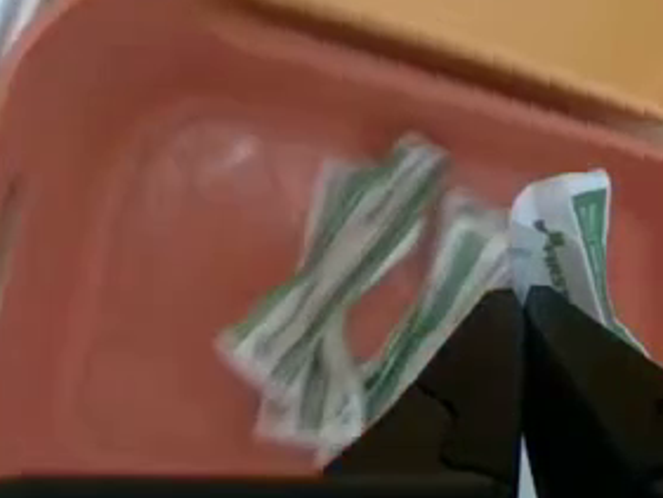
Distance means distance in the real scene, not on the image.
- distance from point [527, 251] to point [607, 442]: 5 centimeters
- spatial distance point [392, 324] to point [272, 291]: 4 centimeters
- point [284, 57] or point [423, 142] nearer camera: Point [284, 57]
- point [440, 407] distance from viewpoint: 7 centimeters
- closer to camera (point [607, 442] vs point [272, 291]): Point [607, 442]
